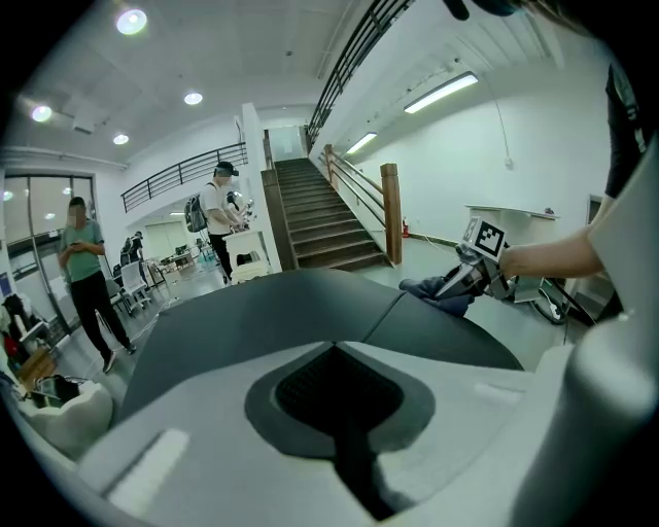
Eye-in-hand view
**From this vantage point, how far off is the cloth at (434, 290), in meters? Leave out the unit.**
0.29

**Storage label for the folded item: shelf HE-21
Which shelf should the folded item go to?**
It should go to shelf HE-21.

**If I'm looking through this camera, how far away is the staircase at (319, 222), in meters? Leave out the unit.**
2.53

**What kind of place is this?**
It's a bright, high-ceilinged indoor space with white walls and a staircase leading up.

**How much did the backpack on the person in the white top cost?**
I can't tell its price from a photo.

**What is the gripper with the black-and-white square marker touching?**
A dark, bunched-up cloth

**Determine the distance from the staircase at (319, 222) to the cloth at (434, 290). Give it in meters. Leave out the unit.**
2.40

